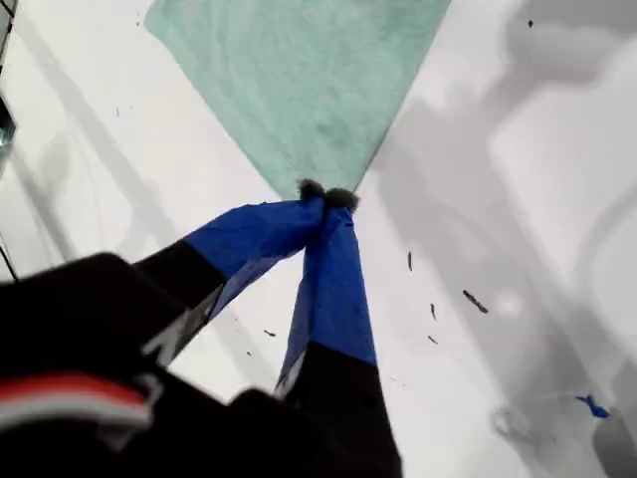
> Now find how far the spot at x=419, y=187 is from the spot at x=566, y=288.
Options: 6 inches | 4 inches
4 inches
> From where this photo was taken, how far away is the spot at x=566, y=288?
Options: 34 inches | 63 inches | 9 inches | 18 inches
9 inches
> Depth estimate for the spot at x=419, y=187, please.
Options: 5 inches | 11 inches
11 inches
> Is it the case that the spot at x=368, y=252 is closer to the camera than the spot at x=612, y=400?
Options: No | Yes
No
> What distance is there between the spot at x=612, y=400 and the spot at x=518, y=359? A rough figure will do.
2 inches.
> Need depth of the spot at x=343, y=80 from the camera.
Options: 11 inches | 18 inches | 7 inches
11 inches
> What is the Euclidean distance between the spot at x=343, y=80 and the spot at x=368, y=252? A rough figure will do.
4 inches.
